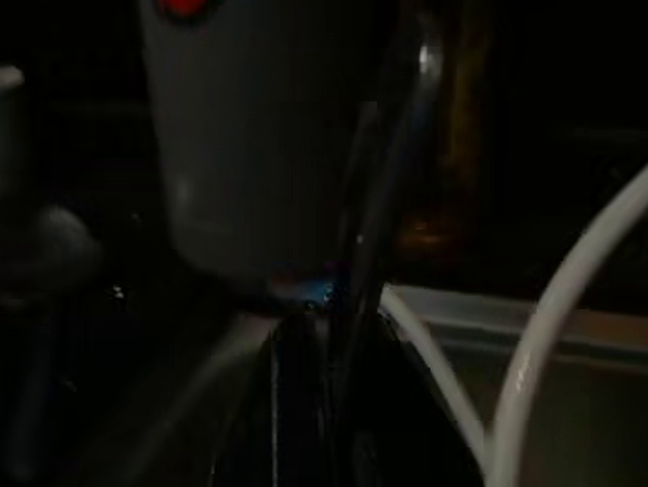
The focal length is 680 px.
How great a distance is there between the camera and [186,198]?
1.133ft

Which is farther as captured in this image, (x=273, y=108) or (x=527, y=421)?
(x=273, y=108)

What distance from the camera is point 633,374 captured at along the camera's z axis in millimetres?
337

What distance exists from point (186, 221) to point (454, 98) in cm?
15.5

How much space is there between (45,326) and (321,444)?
0.966 ft

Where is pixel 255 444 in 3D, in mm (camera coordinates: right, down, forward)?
(-8, 22, 73)

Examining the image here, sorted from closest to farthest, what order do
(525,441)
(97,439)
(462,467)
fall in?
(462,467) → (525,441) → (97,439)

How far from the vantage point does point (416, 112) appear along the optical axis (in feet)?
0.22

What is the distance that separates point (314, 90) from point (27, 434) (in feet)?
0.64

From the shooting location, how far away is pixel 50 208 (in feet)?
1.55

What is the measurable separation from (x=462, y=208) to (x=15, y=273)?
26.2 centimetres

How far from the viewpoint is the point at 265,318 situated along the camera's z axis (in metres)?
0.37

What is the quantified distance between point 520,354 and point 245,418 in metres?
0.16

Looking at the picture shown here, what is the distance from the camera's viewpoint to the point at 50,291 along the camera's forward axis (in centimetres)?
36.4

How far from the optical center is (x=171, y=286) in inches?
14.55

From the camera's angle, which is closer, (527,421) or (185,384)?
(527,421)

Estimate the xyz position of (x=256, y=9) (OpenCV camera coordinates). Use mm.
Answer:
(-30, -103, 287)

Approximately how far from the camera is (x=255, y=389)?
0.08 meters

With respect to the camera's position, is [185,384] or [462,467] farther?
[185,384]

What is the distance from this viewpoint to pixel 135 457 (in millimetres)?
280

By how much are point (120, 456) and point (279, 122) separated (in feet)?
0.53

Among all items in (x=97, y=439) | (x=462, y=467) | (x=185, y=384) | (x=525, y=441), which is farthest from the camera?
(x=185, y=384)

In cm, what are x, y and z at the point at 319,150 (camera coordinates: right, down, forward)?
(-0.3, -4.6, 32.4)
